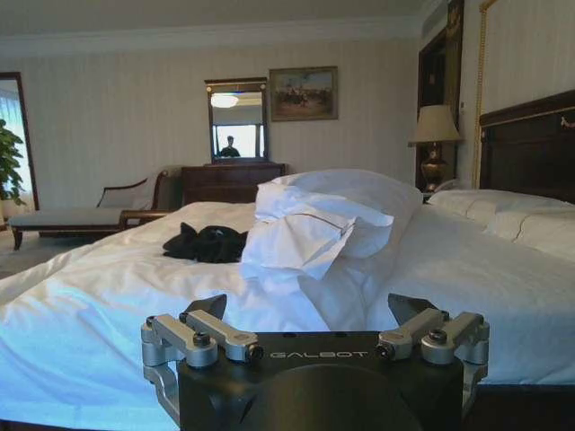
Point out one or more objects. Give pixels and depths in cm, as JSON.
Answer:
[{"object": "bed", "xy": [467, 269], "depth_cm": 100.2}, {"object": "clothes", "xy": [207, 243], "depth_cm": 107.9}]

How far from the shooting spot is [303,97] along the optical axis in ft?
13.806

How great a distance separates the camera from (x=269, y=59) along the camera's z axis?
416.3cm

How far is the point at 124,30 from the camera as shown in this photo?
13.544 ft

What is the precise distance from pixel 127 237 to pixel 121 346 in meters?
0.684

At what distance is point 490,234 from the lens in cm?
146.0

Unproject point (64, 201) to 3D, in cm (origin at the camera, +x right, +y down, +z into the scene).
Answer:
(-292.6, -25.1, 458.6)

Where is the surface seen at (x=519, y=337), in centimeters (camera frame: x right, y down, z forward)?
(51.8, 26.2, 79.0)

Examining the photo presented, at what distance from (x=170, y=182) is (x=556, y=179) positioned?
339.6 cm

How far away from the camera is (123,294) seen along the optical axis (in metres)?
0.830

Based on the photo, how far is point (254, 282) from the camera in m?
0.826

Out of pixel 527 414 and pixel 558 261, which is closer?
pixel 527 414

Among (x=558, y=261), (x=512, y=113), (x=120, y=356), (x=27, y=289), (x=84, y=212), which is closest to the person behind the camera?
(x=120, y=356)

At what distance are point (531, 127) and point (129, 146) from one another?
4.168 metres

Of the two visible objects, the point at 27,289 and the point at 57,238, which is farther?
the point at 57,238

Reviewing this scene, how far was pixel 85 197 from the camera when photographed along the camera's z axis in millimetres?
4559

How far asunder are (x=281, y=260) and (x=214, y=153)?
3809mm

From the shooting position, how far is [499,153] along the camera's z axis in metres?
2.319
